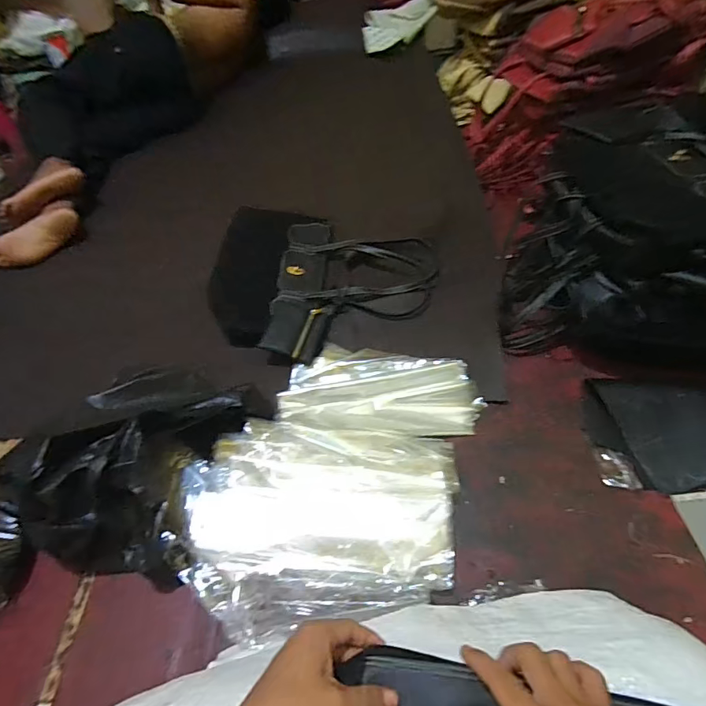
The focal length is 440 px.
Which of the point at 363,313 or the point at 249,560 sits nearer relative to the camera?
the point at 249,560

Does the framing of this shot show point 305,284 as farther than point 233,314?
Yes

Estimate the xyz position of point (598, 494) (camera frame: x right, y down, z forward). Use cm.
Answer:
(36.2, 20.9, 65.4)

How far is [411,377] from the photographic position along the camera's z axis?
791 mm

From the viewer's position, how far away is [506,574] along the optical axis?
23.20 inches

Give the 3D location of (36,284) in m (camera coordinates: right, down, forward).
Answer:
(-0.876, -0.189, 1.226)

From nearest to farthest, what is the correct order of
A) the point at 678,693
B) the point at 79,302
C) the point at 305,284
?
the point at 678,693
the point at 305,284
the point at 79,302

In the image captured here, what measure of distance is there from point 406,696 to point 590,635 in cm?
18.2

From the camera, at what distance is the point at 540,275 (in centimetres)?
78.3

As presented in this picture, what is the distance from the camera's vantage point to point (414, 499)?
25.35 inches

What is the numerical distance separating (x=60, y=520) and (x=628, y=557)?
30.46 inches

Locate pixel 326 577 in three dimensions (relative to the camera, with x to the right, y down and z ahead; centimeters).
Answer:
(-3.3, 28.3, 55.8)

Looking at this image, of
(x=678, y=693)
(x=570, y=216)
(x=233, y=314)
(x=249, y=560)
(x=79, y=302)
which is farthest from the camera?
(x=79, y=302)

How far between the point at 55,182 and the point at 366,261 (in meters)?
0.924

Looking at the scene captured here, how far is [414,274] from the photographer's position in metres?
0.946

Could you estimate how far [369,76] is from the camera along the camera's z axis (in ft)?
3.364

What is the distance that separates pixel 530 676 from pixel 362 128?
107.4 centimetres

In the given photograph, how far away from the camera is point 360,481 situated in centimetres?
65.5

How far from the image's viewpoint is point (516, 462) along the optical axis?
2.300 ft

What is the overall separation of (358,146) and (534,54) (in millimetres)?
501

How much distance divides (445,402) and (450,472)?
5.45 inches

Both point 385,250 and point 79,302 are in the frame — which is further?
point 79,302

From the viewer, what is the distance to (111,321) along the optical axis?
4.324 ft
